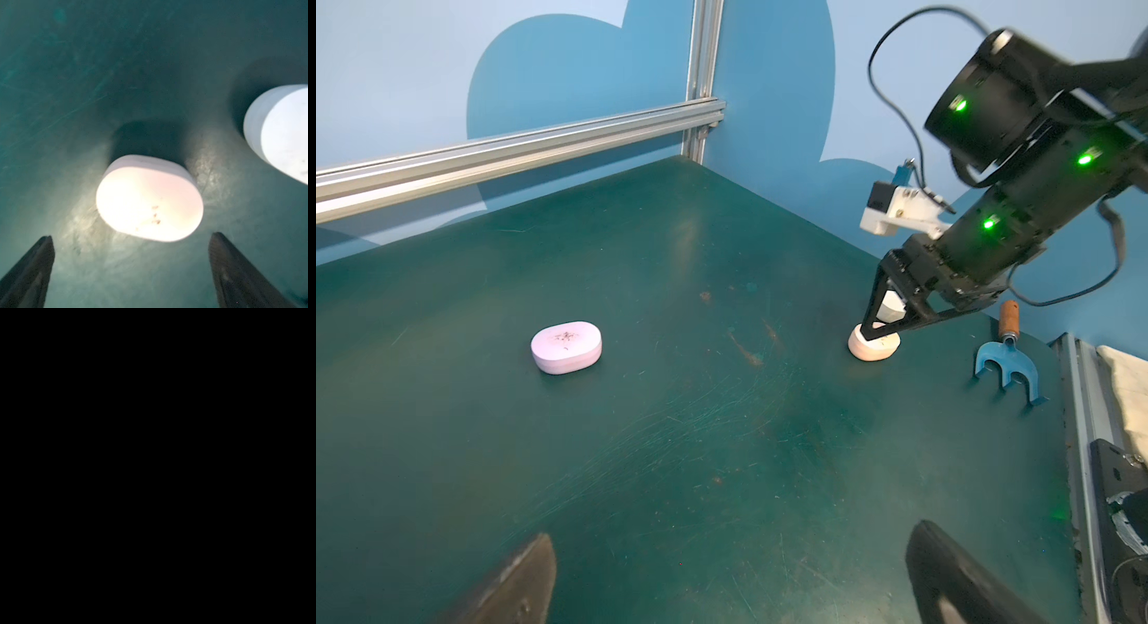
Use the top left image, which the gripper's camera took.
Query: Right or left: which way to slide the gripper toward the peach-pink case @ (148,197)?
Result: Right.
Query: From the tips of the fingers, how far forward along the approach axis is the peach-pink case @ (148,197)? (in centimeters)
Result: 1.9 centimeters.
